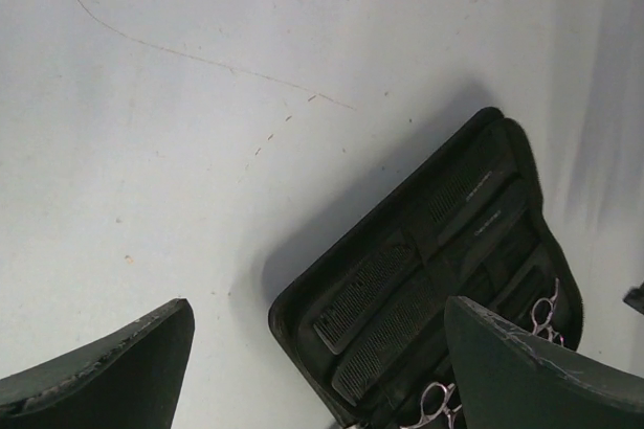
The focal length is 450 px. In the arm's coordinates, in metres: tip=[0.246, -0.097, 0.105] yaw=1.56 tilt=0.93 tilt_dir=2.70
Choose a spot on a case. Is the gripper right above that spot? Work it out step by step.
Case: pixel (453, 240)
Going straight down, the gripper lands at: (226, 279)
Offset right in the picture ≈ 0.152 m
Offset up in the picture ≈ 0.019 m
Picture right, in the arm's axes = (cos(yaw), sin(yaw)) = (cos(1.56), sin(1.56)) = (0.011, 1.000)
Picture up, in the arm's axes = (-sin(yaw), cos(yaw)) = (-1.000, 0.011)
Move = offset right * picture right + offset up * picture up = 0.152 * (0.011, 1.000) + 0.019 * (-1.000, 0.011) = (-0.017, 0.152) m
Goal = tip + move = (0.246, -0.097) + (-0.017, 0.152) = (0.229, 0.055) m
Length of the move = sqrt((-0.017)^2 + 0.152^2) = 0.153 m
Lined up (within 0.02 m)? 0.153 >= 0.02, so no
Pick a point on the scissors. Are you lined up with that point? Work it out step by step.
Scissors: pixel (450, 412)
Going straight down, the gripper lands at: (226, 279)
Offset right in the picture ≈ 0.153 m
Offset up in the picture ≈ -0.100 m
Picture right, in the arm's axes = (cos(yaw), sin(yaw)) = (cos(1.56), sin(1.56)) = (0.011, 1.000)
Picture up, in the arm's axes = (-sin(yaw), cos(yaw)) = (-1.000, 0.011)
Move = offset right * picture right + offset up * picture up = 0.153 * (0.011, 1.000) + (-0.100) * (-1.000, 0.011) = (0.102, 0.152) m
Goal = tip + move = (0.246, -0.097) + (0.102, 0.152) = (0.348, 0.055) m
Length of the move = sqrt(0.102^2 + 0.152^2) = 0.183 m
Lined up (within 0.02 m)? 0.183 >= 0.02, so no
